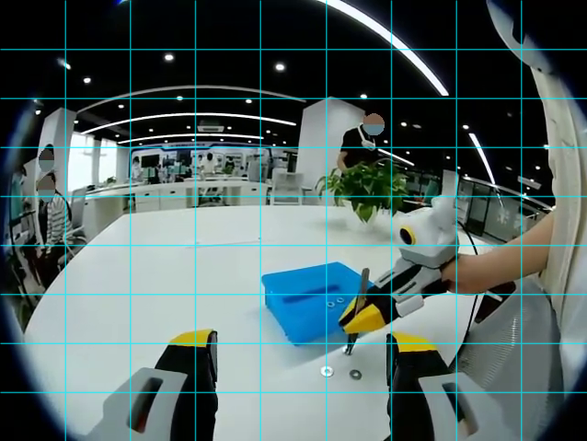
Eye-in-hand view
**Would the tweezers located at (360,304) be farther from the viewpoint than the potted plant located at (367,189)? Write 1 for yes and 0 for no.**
0

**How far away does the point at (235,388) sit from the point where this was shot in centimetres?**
About 14.6 cm

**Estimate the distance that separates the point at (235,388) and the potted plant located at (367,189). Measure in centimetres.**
About 70.1 cm

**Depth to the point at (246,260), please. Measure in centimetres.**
About 46.7 cm

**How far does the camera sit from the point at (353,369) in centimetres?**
About 18.2 cm

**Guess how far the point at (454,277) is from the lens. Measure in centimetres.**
About 16.9 cm

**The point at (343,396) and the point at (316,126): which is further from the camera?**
The point at (316,126)

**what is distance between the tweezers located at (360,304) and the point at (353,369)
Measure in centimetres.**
About 9.0 cm

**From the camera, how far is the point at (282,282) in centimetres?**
About 31.5 cm

